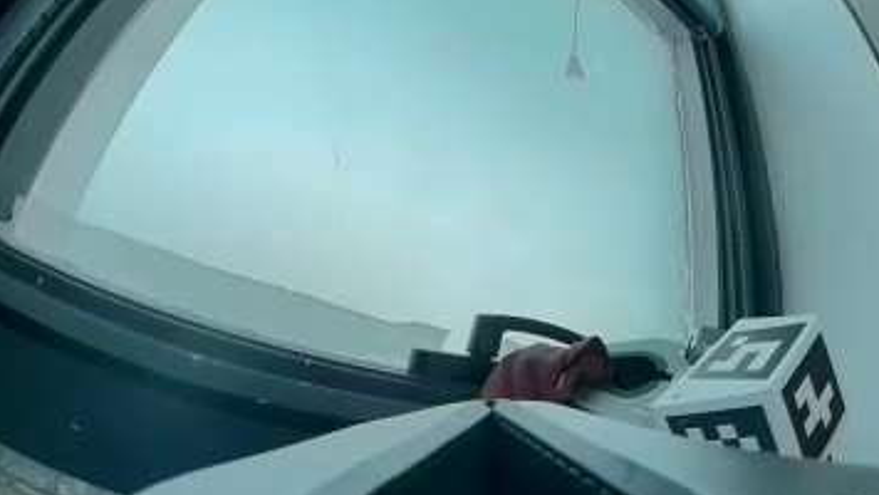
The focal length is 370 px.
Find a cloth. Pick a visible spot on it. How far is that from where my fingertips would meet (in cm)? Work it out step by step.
Where the fingertips would meet: at (503, 395), depth ≈ 11.0 cm
Cloth: at (541, 370), depth ≈ 25.2 cm
Forward = object depth − fingertip depth = 25.2 − 11.0 = 14.2 cm
Right of the fingertips ≈ 3.6 cm
Down from the fingertips ≈ 5.0 cm
Total distance = √(forward² + right² + down²) = √(14.2² + 3.6² + 5.0²) = 15.5 cm
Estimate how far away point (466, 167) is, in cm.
37.8
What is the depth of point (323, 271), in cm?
28.4
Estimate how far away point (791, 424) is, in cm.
12.5
